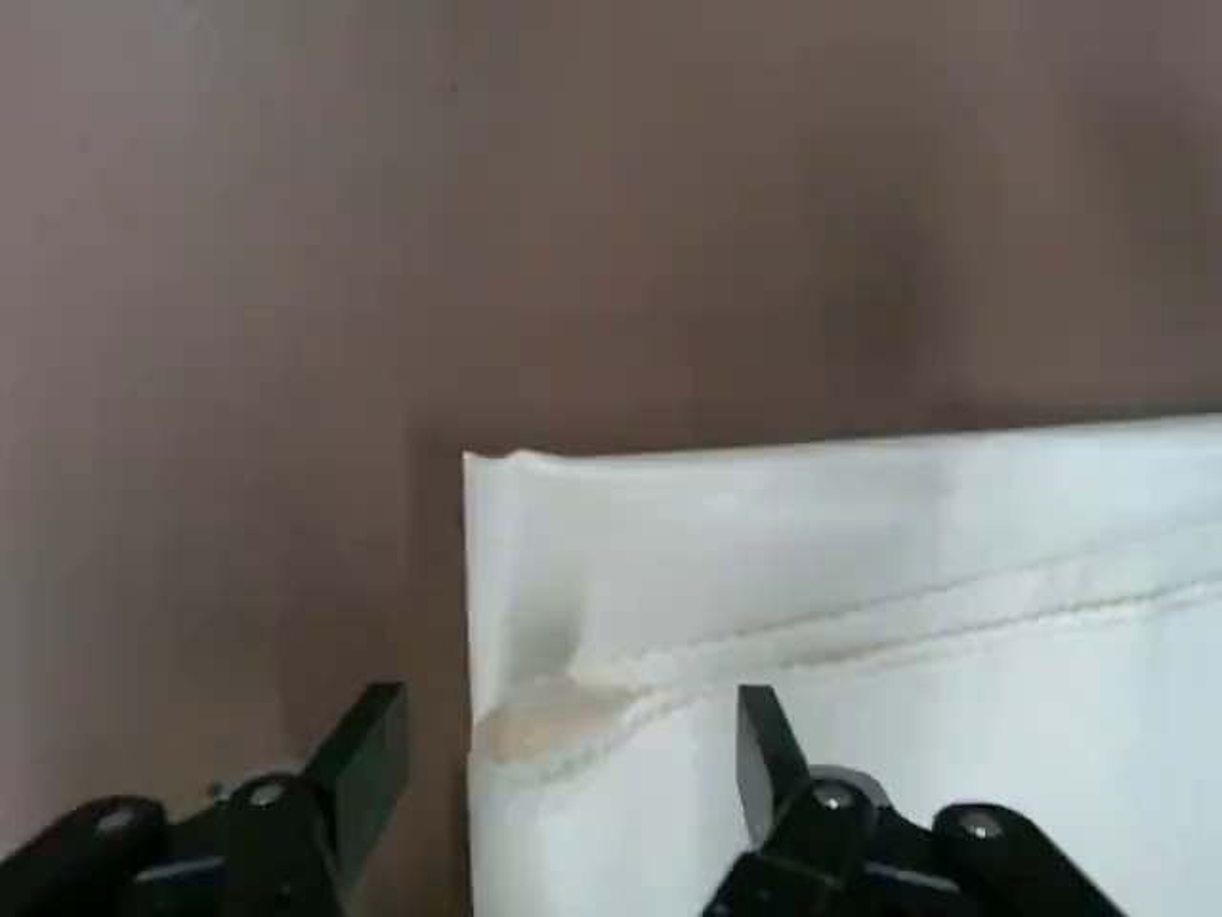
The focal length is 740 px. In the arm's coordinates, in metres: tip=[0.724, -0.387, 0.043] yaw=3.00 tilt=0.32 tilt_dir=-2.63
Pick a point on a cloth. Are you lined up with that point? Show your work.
Cloth: pixel (978, 616)
Where the gripper would land: (551, 676)
Gap right in the picture ≈ 0.125 m
Gap up in the picture ≈ 0.012 m
Picture right, in the arm's axes = (cos(yaw), sin(yaw)) = (cos(3.00), sin(3.00)) = (-0.990, 0.141)
Picture up, in the arm's axes = (-sin(yaw), cos(yaw)) = (-0.141, -0.990)
Move = gap right * picture right + gap up * picture up = 0.125 * (-0.990, 0.141) + 0.012 * (-0.141, -0.990) = (-0.125, 0.006) m
Target = tip + move = (0.724, -0.387) + (-0.125, 0.006) = (0.599, -0.381) m
Distance to move = sqrt((-0.125)^2 + 0.006^2) = 0.125 m
Lined up (within 0.02 m)? 0.125 >= 0.02, so no
